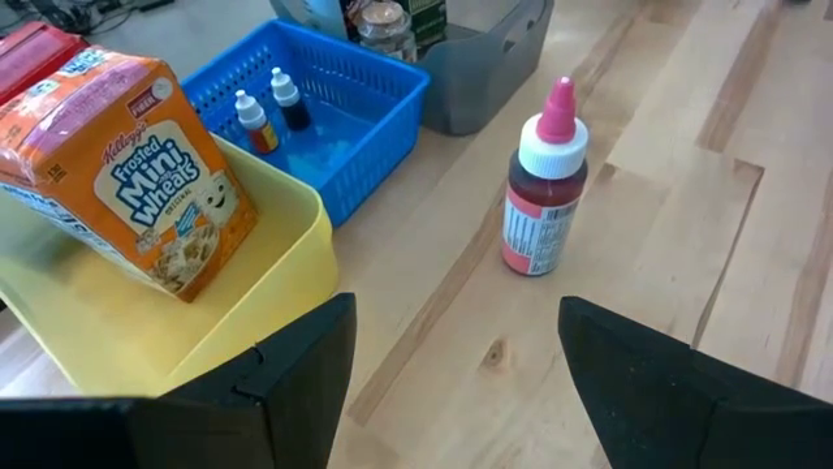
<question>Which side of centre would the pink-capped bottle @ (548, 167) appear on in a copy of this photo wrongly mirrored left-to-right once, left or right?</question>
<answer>Left.</answer>
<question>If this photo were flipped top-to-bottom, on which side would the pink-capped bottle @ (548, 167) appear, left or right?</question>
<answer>Right.</answer>
